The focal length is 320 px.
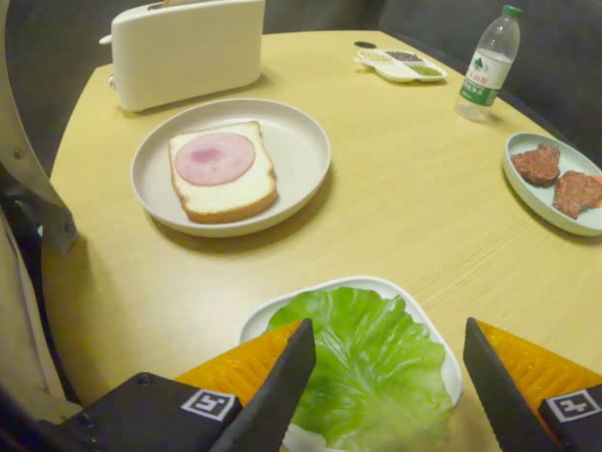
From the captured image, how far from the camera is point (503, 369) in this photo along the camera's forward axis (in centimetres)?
8.5

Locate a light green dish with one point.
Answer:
(595, 221)

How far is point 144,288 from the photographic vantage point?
0.815 ft

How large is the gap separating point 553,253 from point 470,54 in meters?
0.647

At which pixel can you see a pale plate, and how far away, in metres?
[298, 143], 0.350 metres

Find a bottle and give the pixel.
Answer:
(490,66)

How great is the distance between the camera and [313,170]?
1.038ft

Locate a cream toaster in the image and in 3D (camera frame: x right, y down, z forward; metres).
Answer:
(185, 50), at (-0.173, -0.246, 0.340)

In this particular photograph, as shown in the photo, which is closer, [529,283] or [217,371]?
[217,371]

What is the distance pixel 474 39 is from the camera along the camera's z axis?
569 mm

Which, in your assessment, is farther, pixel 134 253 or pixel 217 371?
pixel 134 253

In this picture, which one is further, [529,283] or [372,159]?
[372,159]

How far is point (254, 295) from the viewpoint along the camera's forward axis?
0.812 ft

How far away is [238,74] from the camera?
41.3 centimetres

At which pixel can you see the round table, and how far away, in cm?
(395, 211), 30.3 cm

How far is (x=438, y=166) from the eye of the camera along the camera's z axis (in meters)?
0.350

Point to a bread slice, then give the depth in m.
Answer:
[224, 196], 0.277 m

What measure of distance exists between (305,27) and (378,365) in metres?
1.026

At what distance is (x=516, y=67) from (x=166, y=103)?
703 mm

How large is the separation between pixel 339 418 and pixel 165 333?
0.476 feet

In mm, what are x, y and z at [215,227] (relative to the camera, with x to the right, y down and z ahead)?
(-70, 3, 251)

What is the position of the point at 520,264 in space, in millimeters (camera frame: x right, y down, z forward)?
(209, 48, 256)

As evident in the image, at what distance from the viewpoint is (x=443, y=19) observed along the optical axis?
61.3 cm
